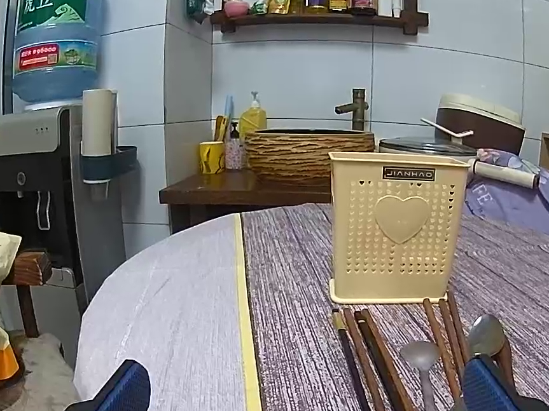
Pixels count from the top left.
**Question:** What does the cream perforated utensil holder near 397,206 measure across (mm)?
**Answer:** about 132 millimetres

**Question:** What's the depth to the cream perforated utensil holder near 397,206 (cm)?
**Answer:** about 38.0 centimetres

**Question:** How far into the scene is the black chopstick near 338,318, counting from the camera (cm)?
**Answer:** about 37.7 centimetres

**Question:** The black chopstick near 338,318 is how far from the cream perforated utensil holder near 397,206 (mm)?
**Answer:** about 125 millimetres

